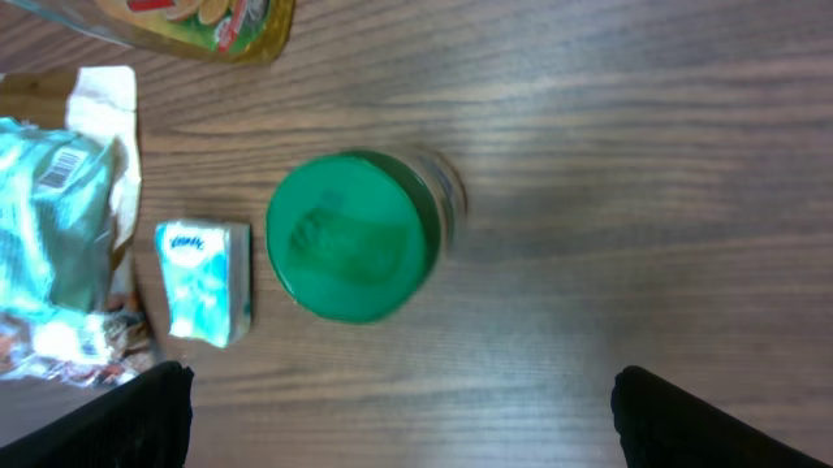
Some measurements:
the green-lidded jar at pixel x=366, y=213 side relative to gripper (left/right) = left
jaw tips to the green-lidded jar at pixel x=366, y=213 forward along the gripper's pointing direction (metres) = 0.070
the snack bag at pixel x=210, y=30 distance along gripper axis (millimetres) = 136
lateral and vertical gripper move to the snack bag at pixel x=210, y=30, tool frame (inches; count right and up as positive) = (-3.6, 3.0)
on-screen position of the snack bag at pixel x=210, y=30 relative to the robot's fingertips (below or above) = above
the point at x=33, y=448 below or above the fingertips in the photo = below
